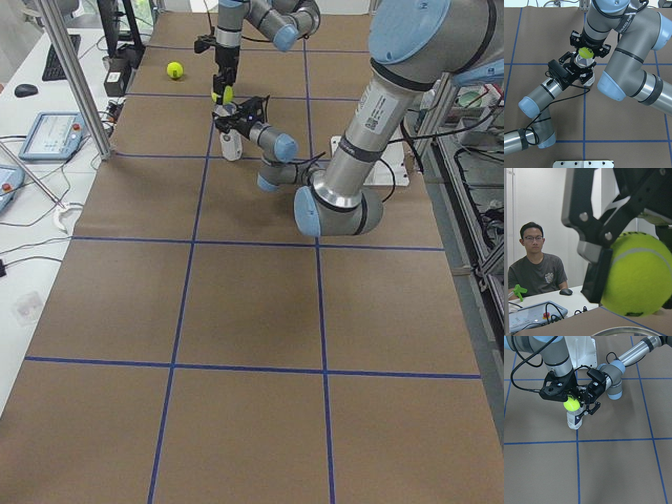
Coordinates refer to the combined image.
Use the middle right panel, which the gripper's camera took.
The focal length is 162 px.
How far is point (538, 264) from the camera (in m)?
1.413
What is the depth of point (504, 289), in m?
0.472
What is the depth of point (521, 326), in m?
0.709
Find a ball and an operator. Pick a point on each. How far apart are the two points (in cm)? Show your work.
Ball: at (642, 273), depth ≈ 10.6 cm
Operator: at (535, 269), depth ≈ 139.3 cm
Difference in the image plane ≈ 68.1 cm
Depth difference = 139.3 - 10.6 = 128.7 cm
Total distance = √(difference in the image plane² + depth difference²) = √(68.1² + 128.7²) = 145.6 cm
